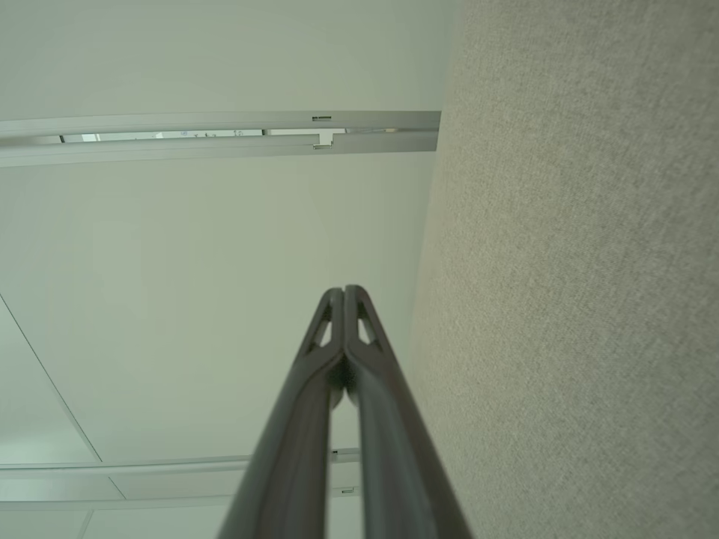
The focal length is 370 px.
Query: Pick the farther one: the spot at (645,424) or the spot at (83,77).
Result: the spot at (83,77)
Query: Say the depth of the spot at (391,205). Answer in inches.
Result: 27.5 in
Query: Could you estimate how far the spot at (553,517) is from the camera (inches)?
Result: 8.5 in
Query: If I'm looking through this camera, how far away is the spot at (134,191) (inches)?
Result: 24.5 in
